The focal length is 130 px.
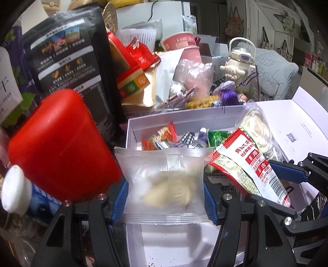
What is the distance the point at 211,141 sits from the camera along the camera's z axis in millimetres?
143

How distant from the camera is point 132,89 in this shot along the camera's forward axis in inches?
7.54

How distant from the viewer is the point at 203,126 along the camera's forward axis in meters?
0.226

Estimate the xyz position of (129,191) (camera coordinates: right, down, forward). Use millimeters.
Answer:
(-28, 43, 93)

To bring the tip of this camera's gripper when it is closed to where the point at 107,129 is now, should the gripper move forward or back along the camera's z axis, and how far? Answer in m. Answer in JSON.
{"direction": "forward", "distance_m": 0.067}

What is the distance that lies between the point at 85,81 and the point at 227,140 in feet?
0.647

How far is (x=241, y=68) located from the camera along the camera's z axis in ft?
0.927

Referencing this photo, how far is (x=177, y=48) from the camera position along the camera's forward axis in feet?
0.783

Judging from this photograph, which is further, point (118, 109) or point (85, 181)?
point (118, 109)

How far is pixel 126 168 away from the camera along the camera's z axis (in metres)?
0.098

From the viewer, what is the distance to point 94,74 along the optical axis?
142mm

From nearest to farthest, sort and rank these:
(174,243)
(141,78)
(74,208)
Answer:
(74,208), (174,243), (141,78)

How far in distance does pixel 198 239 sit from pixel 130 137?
17.6cm

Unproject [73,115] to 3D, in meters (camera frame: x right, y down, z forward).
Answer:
(-0.069, -0.018, 0.077)

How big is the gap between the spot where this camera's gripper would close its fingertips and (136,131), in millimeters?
106

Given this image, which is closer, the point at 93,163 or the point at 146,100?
the point at 93,163

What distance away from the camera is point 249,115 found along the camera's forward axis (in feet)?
0.490

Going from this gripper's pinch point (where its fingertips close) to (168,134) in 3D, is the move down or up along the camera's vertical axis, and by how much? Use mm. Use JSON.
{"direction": "up", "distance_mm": 43}

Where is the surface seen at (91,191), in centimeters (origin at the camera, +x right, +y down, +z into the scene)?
(-7.3, 5.3, 10.4)

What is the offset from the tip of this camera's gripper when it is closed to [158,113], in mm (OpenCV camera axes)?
(-9, -80, 93)

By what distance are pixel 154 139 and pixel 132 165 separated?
0.312ft

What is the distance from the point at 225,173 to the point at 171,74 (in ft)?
0.678

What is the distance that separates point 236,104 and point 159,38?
1.037 feet

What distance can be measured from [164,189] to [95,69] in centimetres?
17.5

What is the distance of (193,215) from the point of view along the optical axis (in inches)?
3.54

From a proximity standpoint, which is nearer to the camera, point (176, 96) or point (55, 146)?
point (55, 146)

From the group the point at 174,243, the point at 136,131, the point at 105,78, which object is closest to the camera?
the point at 174,243
